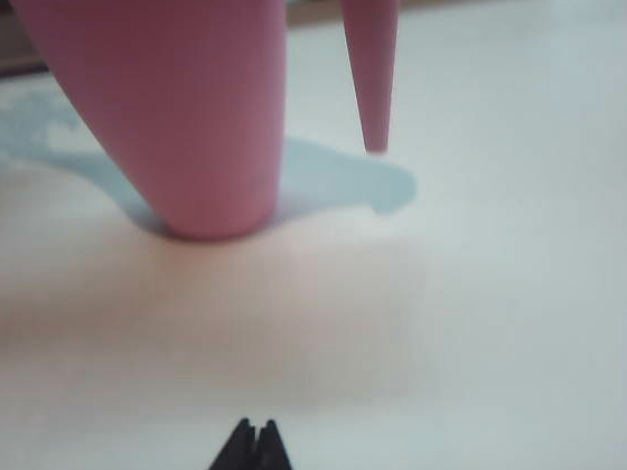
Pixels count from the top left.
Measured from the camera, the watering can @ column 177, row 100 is 24.5 cm away.
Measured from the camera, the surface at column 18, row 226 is 39.0 cm away.
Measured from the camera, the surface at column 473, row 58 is 49.6 cm away.
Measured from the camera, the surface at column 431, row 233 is 31.3 cm away.
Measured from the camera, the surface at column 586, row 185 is 32.6 cm away.
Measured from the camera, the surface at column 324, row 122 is 44.5 cm away.
